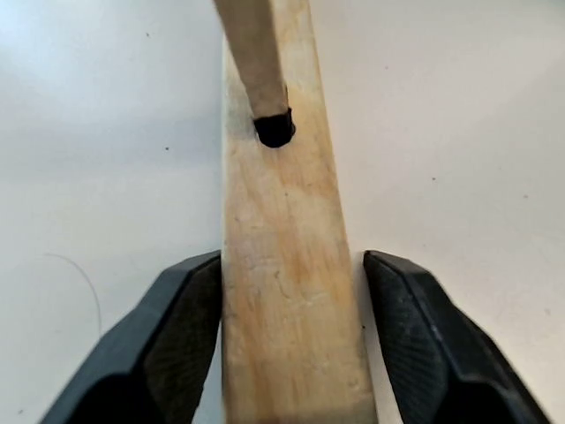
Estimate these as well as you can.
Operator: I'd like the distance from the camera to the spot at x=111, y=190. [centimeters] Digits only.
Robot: 11.4
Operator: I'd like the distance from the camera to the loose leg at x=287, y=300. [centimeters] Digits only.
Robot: 7.9
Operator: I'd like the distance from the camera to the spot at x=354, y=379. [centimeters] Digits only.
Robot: 7.4
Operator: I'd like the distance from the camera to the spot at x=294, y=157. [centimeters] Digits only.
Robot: 9.1
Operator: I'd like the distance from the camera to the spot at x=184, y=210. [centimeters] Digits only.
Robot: 10.9
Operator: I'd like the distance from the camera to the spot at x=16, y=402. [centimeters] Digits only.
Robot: 9.1
